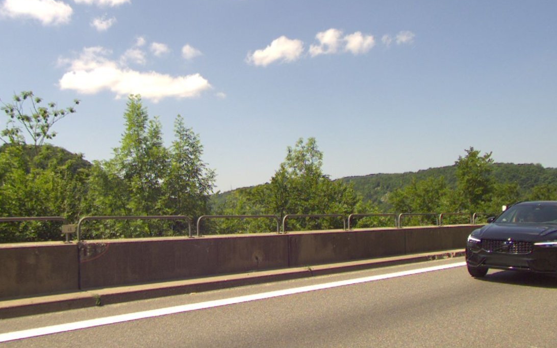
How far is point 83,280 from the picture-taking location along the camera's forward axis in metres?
7.52

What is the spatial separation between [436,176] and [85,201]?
26987 mm

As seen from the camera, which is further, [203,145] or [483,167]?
[483,167]

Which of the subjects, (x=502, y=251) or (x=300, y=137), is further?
(x=300, y=137)

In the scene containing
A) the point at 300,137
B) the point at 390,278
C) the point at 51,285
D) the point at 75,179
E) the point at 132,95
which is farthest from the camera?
the point at 300,137

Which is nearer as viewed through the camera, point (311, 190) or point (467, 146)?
point (311, 190)

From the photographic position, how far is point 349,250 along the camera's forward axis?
1287cm

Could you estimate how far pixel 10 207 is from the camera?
13723 mm

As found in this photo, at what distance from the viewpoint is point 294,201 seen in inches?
977

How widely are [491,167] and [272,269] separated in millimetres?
28432

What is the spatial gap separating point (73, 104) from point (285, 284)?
601 inches

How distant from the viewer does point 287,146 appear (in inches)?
1358

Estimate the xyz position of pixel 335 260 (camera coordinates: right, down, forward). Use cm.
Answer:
(133, 200, 1240)

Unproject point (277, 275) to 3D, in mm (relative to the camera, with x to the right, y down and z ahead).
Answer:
(-33, 1928, 9953)

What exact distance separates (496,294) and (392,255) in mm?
4837

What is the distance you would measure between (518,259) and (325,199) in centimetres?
1139

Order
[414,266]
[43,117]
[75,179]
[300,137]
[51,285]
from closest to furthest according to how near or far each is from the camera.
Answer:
[51,285], [414,266], [75,179], [43,117], [300,137]

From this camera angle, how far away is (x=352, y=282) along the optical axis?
1001 centimetres

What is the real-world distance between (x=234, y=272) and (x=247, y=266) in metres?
0.47

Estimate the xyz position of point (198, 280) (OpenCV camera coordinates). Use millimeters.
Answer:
(-1374, 1761, 8471)

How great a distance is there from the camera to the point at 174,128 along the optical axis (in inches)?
650

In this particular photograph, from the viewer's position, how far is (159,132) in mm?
16639

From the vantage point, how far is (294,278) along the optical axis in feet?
33.4
